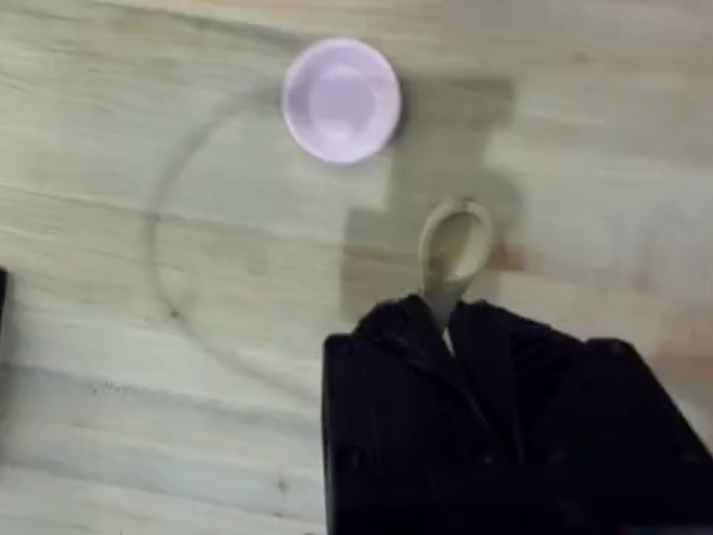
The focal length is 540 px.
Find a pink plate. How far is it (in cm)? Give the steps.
Pixel: (340, 86)
Endpoints: (314, 45), (369, 155)
Size in the image = sqrt((369 - 314)^2 + (155 - 45)^2) = 123 px
Real size: about 8.1 cm
Depth = focal length * real size / size in the image = 540 * 8.1 / 123 = 35.6 cm
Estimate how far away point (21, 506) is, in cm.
45.3
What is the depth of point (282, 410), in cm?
42.2
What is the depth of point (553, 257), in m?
0.385
